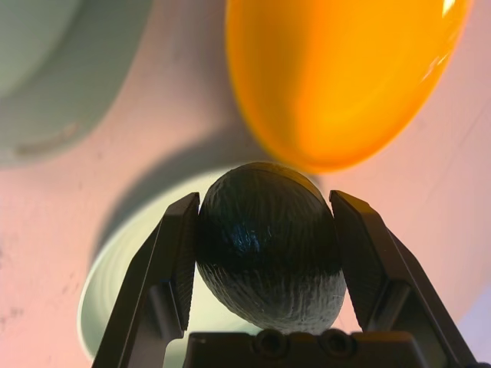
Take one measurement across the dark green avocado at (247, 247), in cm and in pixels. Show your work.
Actual size ≈ 5.2 cm
Endpoints: (197, 246), (338, 249)
Apparent size = √((338 − 197)² + (249 − 246)²) = 141 px
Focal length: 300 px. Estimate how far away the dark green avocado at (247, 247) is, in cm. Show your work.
Distance from the camera = focal length × actual size / apparent size = 300 × 5.2 / 141 = 11.1 cm
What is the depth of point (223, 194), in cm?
11.0
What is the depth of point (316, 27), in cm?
18.6
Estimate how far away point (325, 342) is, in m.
0.060
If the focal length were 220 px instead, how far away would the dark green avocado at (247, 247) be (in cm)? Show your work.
Distance from the camera = focal length × actual size / apparent size = 220 × 5.2 / 141 = 8.1 cm
